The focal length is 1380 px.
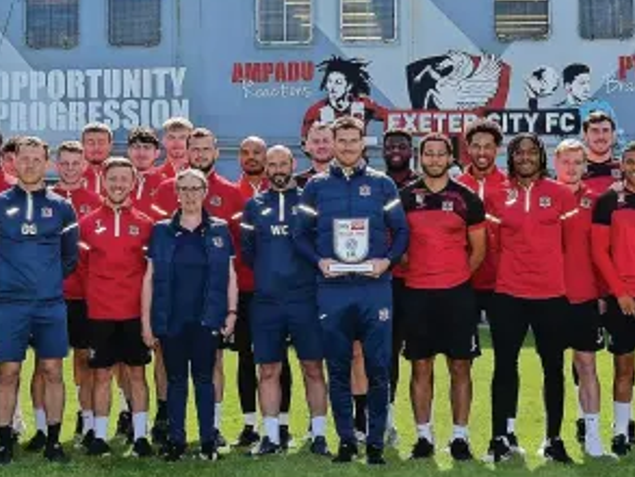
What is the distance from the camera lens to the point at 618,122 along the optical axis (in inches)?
650

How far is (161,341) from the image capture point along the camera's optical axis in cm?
852

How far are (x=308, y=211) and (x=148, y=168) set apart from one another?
1848 millimetres

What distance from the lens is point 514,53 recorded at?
1656 cm

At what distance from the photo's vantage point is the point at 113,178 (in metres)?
8.55

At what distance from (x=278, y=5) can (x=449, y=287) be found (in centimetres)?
946

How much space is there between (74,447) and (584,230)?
3.48 meters

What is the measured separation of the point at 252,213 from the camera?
27.6 ft

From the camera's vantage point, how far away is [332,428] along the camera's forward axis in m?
9.63

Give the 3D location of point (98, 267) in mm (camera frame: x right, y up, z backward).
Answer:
(-1326, -177, -8611)

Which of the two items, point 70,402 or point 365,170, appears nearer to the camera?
point 365,170

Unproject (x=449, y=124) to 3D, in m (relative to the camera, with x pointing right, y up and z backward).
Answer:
(1.61, 1.39, -16.79)

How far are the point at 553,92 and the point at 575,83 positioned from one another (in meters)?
0.28

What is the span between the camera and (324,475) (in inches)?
304

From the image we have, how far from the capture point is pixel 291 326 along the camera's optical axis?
8.32 m

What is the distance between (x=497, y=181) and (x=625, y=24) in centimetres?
881

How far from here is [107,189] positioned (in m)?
8.60

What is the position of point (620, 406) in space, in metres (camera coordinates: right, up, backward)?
(1.85, -1.03, -8.30)

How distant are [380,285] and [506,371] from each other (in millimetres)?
923

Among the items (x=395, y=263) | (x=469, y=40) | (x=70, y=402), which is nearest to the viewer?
(x=395, y=263)

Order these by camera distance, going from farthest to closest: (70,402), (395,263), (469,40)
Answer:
(469,40)
(70,402)
(395,263)

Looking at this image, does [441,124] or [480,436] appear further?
[441,124]

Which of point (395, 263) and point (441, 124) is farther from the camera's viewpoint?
point (441, 124)
